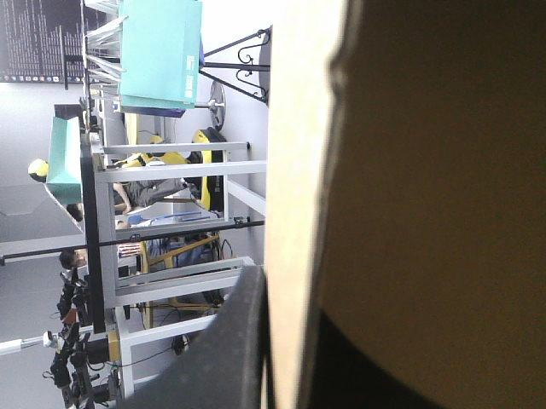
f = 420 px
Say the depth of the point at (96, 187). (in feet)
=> 5.4
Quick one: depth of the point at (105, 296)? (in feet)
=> 5.7
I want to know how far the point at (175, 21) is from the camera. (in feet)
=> 5.9
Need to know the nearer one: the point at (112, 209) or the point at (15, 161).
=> point at (112, 209)
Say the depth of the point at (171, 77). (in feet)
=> 6.0
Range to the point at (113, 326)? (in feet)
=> 6.0
